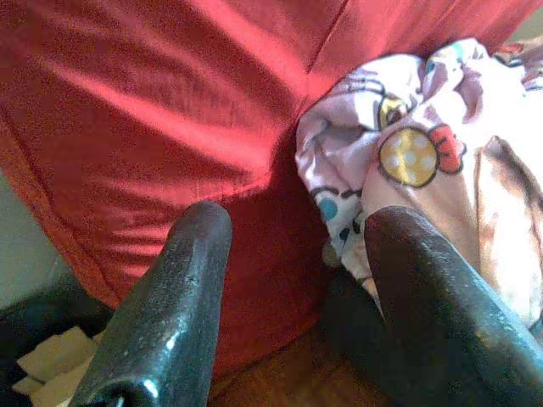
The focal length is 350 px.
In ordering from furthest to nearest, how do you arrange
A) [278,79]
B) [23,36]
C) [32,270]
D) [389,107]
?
[32,270], [389,107], [278,79], [23,36]

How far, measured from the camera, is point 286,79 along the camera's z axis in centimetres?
32.8

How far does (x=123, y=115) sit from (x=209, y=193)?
0.485 ft

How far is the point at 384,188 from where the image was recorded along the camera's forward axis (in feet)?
1.221

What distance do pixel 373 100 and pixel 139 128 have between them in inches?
11.03

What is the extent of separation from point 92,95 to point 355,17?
238 mm

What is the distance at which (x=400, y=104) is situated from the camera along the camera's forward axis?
41.2 centimetres

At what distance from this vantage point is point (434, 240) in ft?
0.250

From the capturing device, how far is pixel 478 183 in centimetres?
33.3

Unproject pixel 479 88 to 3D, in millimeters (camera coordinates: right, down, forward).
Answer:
(260, -141, 413)

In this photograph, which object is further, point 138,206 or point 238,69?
point 138,206

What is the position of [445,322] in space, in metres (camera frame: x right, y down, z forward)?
(0.032, 0.022, 0.061)

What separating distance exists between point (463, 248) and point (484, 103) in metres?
0.183

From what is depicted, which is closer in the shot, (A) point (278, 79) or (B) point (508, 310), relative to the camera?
(B) point (508, 310)

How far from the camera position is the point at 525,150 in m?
0.331

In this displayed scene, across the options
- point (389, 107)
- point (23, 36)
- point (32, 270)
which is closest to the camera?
point (23, 36)

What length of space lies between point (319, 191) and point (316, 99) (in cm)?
11.7

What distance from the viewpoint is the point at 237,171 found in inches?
14.92

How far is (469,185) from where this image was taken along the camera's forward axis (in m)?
0.334

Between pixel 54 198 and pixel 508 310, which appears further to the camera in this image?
pixel 54 198

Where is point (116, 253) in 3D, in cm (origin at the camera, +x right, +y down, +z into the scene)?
(-17.0, 5.6, 38.0)

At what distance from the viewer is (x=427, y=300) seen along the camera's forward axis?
0.067 metres

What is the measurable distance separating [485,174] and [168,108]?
0.305 m
